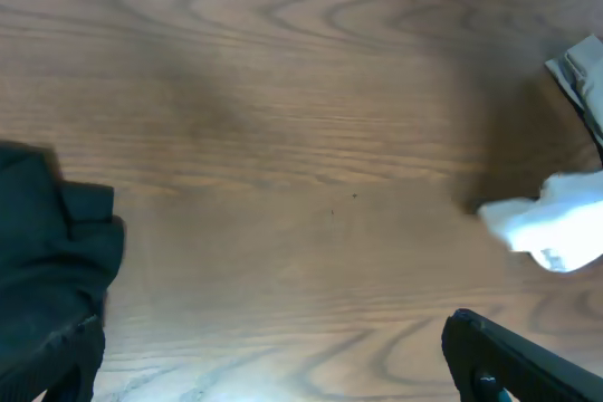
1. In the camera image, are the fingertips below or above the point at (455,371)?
above
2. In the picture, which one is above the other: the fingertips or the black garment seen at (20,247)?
the black garment seen at (20,247)
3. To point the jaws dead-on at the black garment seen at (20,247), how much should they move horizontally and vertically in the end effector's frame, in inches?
left: 8.9 inches, then down: 4.1 inches
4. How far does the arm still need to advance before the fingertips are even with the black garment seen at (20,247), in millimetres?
~197 millimetres
